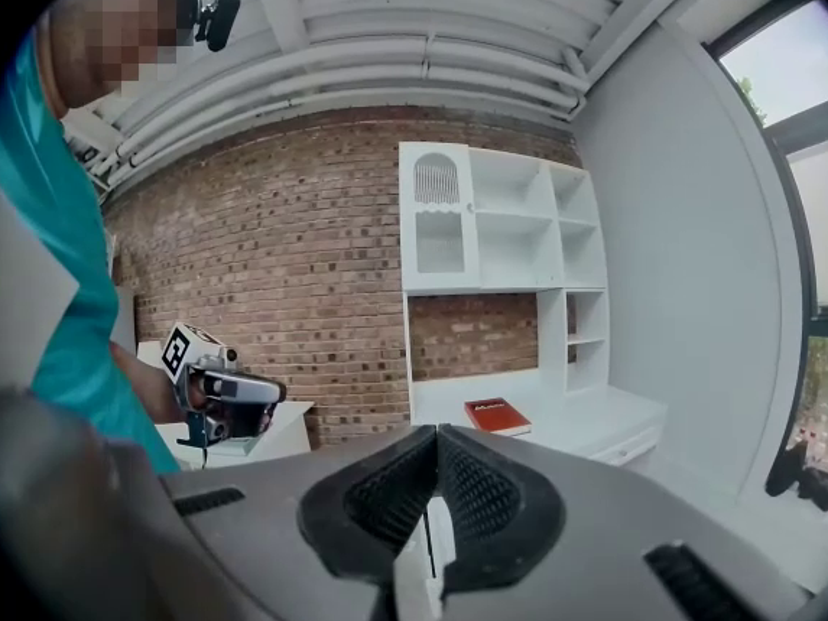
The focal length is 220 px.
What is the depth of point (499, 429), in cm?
65.3
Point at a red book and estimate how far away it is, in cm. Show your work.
Pixel: (497, 416)
Opposite edges: (468, 417), (525, 417)
Size in pixels = 525 − 468 = 57 px
Actual size ≈ 20.2 cm
Distance = focal length × actual size / size in pixels = 220 × 20.2 / 57 = 78.0 cm
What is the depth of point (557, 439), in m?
0.604
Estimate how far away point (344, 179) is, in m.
1.051
